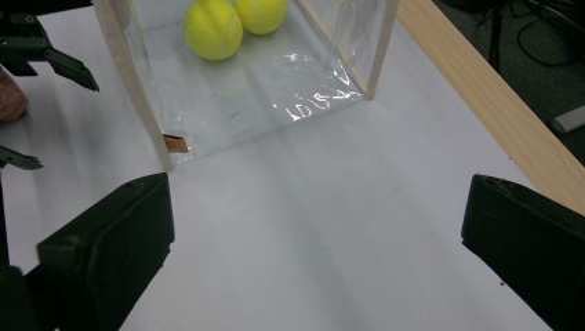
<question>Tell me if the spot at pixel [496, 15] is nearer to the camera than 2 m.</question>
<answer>Yes.</answer>
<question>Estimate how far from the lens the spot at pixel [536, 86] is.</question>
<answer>Approximately 1.245 m.</answer>
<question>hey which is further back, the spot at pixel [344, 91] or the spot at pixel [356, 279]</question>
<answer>The spot at pixel [344, 91].</answer>
